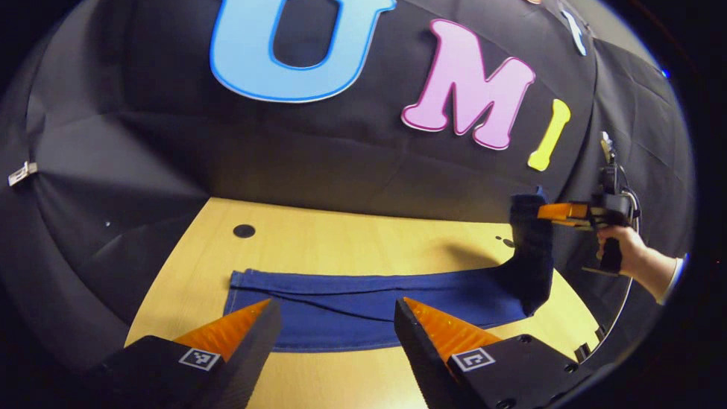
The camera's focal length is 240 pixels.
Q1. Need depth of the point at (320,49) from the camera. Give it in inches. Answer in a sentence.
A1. The point at (320,49) appears at a camera distance of 13in.

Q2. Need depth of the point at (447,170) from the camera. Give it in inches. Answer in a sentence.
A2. The point at (447,170) appears at a camera distance of 24in.

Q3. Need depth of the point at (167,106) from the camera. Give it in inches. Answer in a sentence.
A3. The point at (167,106) appears at a camera distance of 13in.

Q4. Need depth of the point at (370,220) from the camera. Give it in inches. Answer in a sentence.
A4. The point at (370,220) appears at a camera distance of 27in.

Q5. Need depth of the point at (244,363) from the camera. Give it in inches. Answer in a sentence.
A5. The point at (244,363) appears at a camera distance of 3in.

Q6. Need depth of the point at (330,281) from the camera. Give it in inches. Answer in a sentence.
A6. The point at (330,281) appears at a camera distance of 18in.

